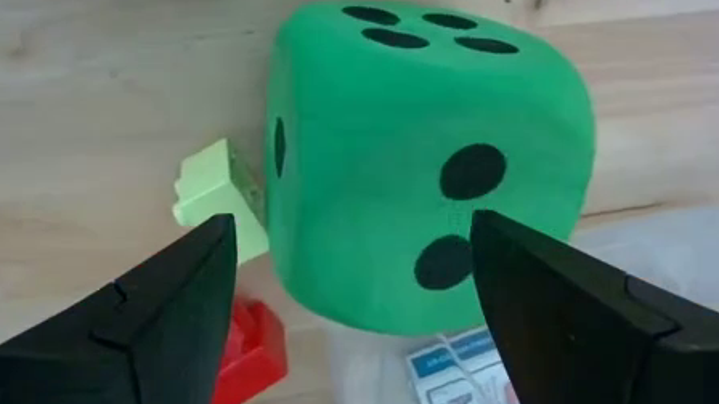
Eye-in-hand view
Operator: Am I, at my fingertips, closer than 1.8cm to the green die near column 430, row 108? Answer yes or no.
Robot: No.
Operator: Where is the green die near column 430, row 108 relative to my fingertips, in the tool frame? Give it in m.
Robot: right: 0.015 / up: 0.024 / forward: 0.017
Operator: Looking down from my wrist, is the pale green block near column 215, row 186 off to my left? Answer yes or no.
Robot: Yes.
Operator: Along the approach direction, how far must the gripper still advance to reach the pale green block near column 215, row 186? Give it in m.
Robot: 0.057
